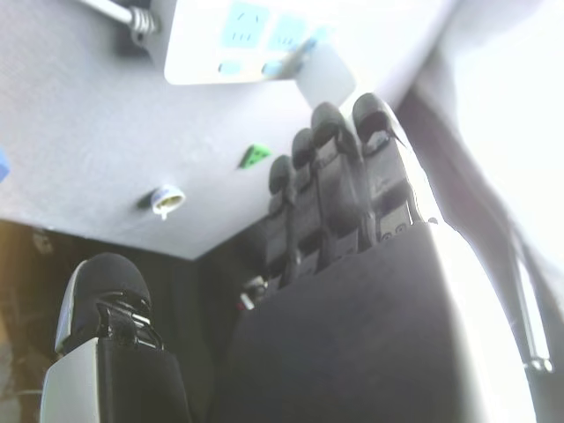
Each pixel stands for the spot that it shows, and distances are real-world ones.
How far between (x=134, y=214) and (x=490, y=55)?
2.020ft

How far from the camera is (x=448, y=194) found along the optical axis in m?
0.75

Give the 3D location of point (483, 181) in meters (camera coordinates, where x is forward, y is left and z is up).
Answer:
(0.677, -0.425, 0.103)

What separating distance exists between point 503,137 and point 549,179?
12.2 centimetres

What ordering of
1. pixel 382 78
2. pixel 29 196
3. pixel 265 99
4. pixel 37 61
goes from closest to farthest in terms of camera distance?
pixel 37 61
pixel 29 196
pixel 265 99
pixel 382 78

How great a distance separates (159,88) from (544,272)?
0.81 m

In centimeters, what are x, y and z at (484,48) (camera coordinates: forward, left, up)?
(47.9, -30.6, 29.5)

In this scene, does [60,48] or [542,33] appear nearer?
[60,48]

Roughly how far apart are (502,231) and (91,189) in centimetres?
79.0

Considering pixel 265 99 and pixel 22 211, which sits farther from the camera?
pixel 265 99

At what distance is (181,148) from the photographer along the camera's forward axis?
1.099ft

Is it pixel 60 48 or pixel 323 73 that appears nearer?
pixel 60 48

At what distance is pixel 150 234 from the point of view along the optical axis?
19.39 inches

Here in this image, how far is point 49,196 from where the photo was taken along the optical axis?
0.27 meters

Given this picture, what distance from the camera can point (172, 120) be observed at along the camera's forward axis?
0.29 m

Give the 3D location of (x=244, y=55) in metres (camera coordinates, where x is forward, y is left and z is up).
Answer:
(0.217, 0.043, 0.127)

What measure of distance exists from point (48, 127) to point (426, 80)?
2.171 ft

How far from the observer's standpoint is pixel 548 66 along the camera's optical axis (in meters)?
0.43

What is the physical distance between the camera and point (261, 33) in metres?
0.21

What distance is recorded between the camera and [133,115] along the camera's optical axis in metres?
0.25

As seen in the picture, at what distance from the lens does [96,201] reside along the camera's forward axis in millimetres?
322

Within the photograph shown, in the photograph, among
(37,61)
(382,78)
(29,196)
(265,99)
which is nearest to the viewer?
(37,61)

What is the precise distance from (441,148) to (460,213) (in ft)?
0.57
